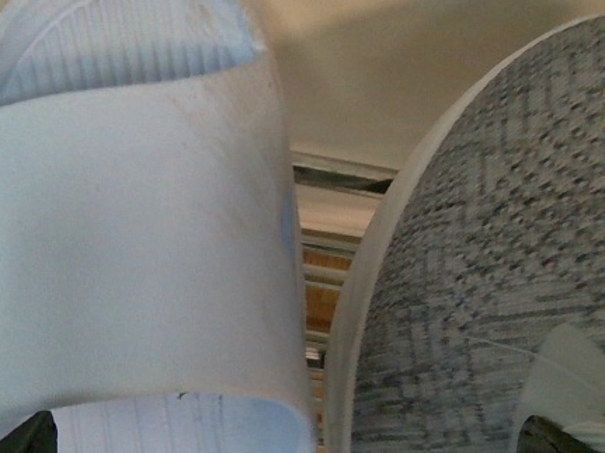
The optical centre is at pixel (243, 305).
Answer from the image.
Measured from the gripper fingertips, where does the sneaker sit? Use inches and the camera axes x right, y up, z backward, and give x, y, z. 1.5, 0.7, -0.4
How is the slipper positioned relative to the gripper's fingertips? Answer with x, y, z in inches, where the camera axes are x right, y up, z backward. -1.3, 1.5, -0.8
